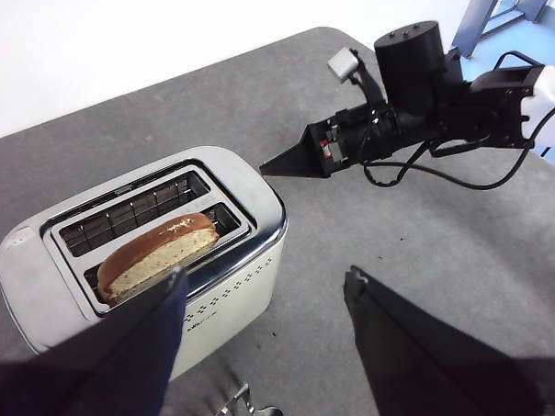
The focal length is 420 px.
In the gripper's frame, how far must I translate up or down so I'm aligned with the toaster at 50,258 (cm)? Down by 10.3 centimeters
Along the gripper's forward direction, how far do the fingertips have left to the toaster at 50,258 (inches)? Approximately 8.3 inches
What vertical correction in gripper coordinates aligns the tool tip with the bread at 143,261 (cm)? Down by 8.4 centimeters
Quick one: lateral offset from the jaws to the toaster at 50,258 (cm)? Left by 18.6 centimeters
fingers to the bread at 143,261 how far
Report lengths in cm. Approximately 21.4 centimeters
